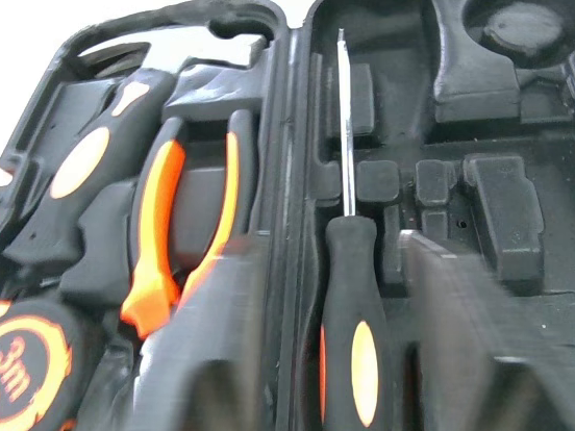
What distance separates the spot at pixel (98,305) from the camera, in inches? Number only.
6.5

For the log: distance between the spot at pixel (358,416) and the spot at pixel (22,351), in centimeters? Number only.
12.6

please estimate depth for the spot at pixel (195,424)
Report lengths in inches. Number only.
3.3

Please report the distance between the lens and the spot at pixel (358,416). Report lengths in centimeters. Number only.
12.2

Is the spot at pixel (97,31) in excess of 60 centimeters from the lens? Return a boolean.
false

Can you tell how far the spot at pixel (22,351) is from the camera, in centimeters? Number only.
15.5

